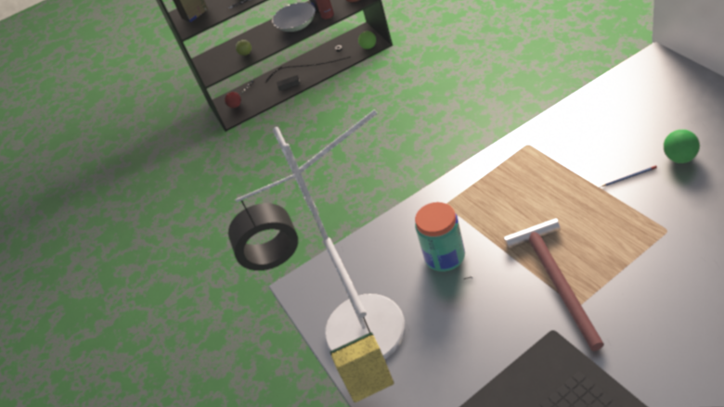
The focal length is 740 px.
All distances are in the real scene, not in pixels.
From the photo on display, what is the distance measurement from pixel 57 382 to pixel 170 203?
76.0 centimetres

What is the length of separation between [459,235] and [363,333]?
26.7 centimetres

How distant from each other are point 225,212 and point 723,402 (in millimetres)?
1857

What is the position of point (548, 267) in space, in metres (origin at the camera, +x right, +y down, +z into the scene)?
(0.355, 0.122, 1.421)

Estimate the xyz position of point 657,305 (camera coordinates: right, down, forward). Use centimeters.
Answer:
(53.0, 18.3, 134.0)

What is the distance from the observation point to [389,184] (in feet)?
8.483

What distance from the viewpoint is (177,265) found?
256.4cm

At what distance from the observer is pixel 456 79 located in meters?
2.879

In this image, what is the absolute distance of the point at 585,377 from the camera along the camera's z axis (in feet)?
4.161

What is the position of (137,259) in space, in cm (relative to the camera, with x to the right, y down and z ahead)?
(-79.7, 19.8, 263.2)

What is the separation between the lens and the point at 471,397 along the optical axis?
1.294 meters

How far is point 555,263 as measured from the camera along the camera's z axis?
4.667 ft

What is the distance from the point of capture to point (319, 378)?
213.1cm

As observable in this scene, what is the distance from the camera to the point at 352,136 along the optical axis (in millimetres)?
2799

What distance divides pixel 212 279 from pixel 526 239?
4.307 feet

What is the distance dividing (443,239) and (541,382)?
1.039 ft

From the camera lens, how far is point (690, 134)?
4.922 feet
